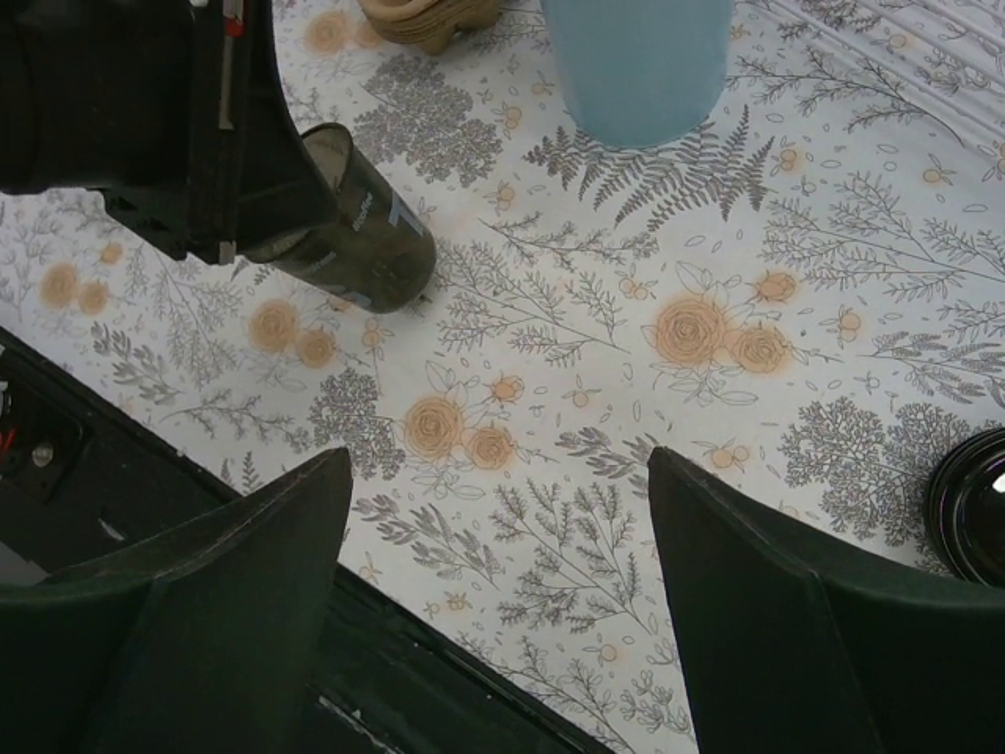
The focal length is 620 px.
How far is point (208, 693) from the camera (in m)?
0.079
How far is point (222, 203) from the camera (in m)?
0.220
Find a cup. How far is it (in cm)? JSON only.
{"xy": [639, 62], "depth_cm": 32.3}
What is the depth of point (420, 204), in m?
0.434
